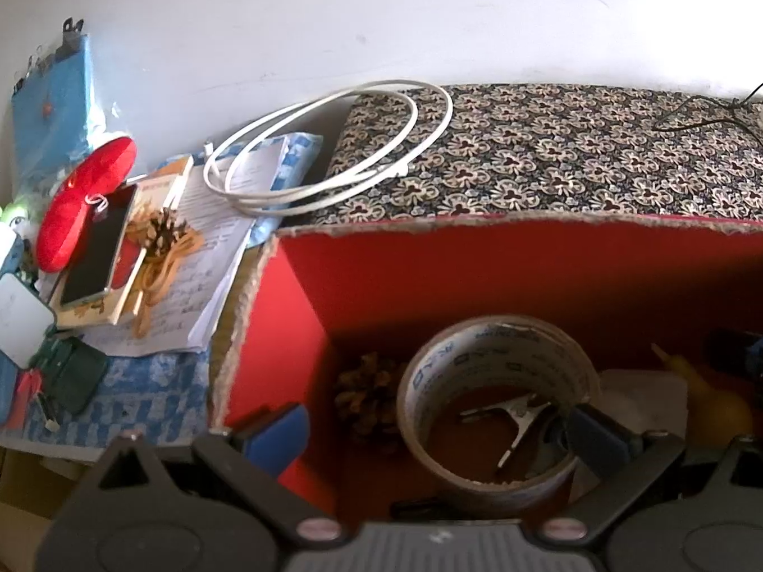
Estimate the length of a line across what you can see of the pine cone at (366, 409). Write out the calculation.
Actual size ≈ 5.0 cm
Opposite edges: (363, 441), (372, 352)
Size in pixels = √((372 − 363)² + (441 − 352)²) = 89 px
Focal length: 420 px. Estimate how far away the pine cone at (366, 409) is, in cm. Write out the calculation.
Distance = focal length × actual size ÷ size in pixels = 420 × 5.0 ÷ 89 = 23.6 cm
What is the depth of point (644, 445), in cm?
9.1
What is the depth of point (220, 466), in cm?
7.4
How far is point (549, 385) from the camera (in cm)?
20.9
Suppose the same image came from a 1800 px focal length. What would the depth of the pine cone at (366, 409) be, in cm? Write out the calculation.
Distance = focal length × actual size ÷ size in pixels = 1800 × 5.0 ÷ 89 = 101.1 cm
